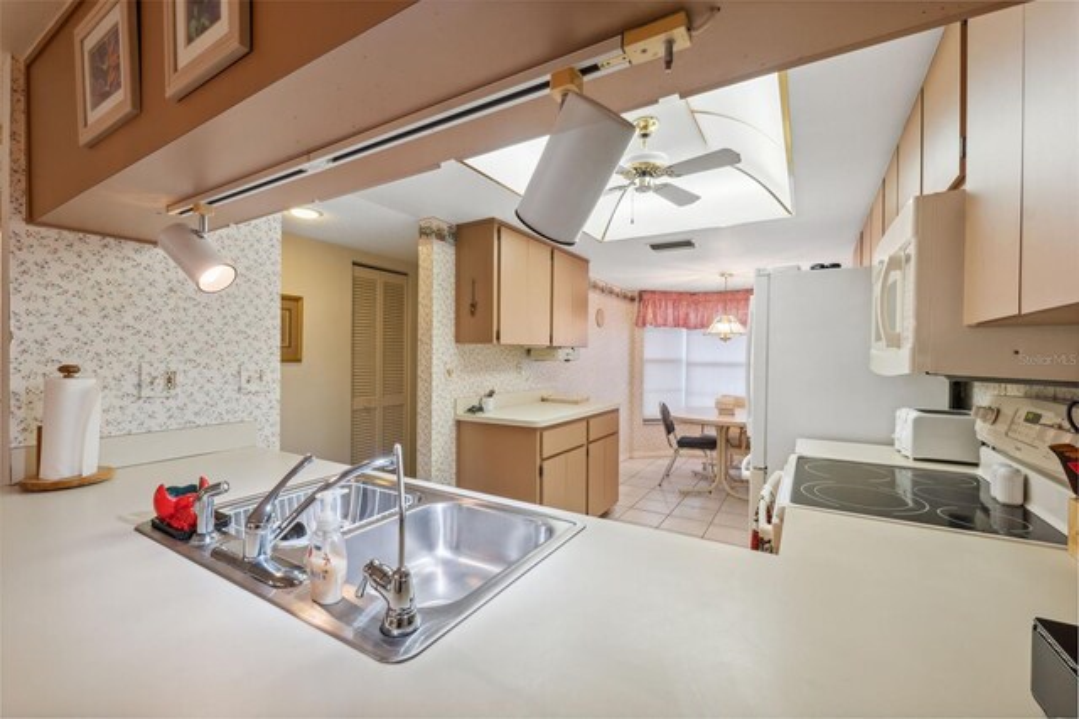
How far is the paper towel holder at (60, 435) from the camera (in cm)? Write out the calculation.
Edges: (66, 363), (66, 489)
True size ≈ 37.8 cm
Size in the image = 489 - 363 = 126 px
Focal length ≈ 450 px
Depth = focal length · true size / size in the image = 450 · 37.8 / 126 = 135.0 cm
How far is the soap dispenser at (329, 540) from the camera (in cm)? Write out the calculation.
Edges: (326, 490), (326, 606)
True size ≈ 20.0 cm
Size in the image = 606 - 490 = 116 px
Depth = focal length · true size / size in the image = 450 · 20.0 / 116 = 77.6 cm
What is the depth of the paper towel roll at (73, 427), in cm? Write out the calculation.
Edges: (74, 375), (68, 479)
True size ≈ 31.5 cm
Size in the image = √((74 - 68)² + (479 - 375)²) = 104 px
Depth = focal length · true size / size in the image = 450 · 31.5 / 104 = 136.3 cm
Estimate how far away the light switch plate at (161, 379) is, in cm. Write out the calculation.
Edges: (138, 379), (179, 379)
True size ≈ 15.6 cm
Size in the image = 179 - 138 = 41 px
Depth = focal length · true size / size in the image = 450 · 15.6 / 41 = 171.2 cm
